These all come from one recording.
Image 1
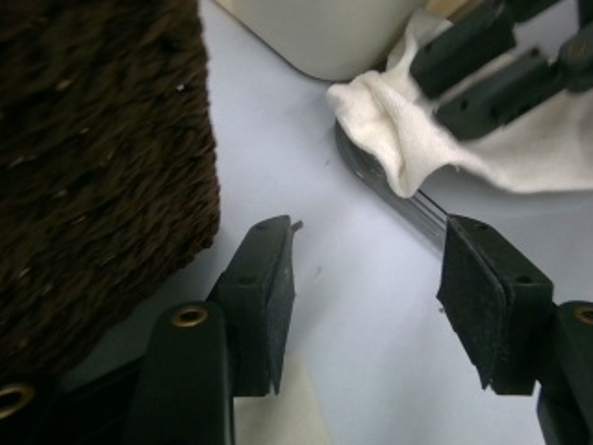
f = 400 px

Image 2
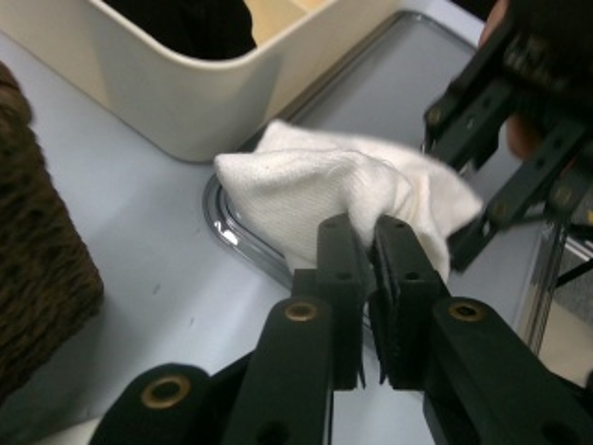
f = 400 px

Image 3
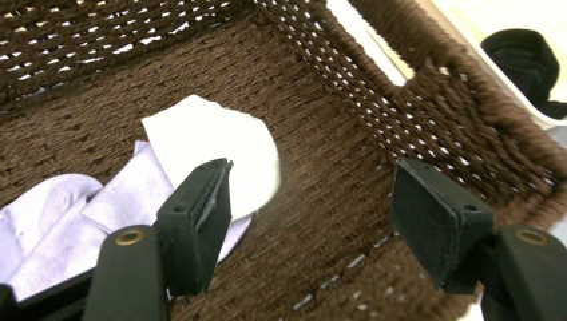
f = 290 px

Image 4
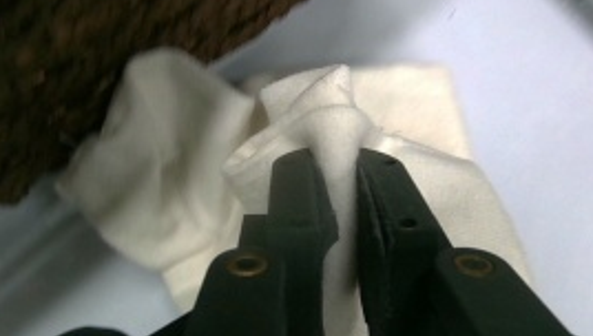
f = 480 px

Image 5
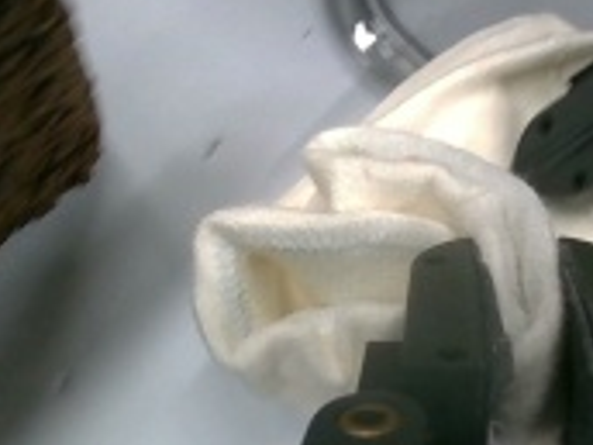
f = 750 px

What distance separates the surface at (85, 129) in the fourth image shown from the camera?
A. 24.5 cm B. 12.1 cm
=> B
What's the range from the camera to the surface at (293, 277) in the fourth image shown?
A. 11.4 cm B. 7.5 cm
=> B
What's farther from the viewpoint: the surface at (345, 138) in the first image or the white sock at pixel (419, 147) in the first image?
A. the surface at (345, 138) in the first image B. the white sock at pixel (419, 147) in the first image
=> A
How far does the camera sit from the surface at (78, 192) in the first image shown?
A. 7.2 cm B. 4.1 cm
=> A
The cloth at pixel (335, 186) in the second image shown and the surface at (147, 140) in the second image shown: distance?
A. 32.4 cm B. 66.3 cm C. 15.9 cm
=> C
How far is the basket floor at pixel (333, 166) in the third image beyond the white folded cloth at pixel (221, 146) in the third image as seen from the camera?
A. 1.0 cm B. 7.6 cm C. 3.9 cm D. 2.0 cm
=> C
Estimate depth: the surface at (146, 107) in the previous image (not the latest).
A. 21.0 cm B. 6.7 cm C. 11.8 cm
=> C
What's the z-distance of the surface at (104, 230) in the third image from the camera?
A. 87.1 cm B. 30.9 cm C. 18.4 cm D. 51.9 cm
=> C
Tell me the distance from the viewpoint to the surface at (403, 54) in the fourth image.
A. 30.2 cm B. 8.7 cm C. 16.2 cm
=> C
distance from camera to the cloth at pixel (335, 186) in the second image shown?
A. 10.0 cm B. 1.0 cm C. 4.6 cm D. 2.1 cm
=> A
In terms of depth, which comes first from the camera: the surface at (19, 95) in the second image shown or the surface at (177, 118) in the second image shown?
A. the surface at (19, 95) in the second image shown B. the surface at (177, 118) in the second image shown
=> A
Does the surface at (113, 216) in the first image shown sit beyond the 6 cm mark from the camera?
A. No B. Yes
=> B
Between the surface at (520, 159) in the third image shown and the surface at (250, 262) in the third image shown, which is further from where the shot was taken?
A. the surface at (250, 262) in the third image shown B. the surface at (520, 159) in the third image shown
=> A
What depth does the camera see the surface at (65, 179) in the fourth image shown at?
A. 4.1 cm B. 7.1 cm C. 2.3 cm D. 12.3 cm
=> D
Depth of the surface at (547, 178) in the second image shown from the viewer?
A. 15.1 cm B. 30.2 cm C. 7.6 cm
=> A
